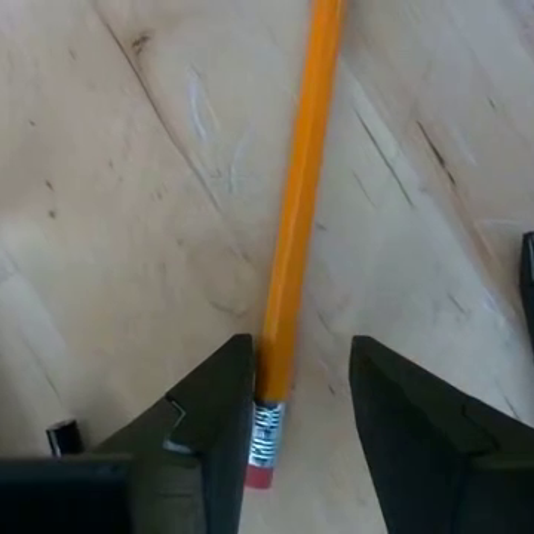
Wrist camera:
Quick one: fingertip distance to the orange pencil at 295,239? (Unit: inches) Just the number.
1.0

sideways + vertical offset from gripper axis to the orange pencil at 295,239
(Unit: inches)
left 0.1; up 1.0

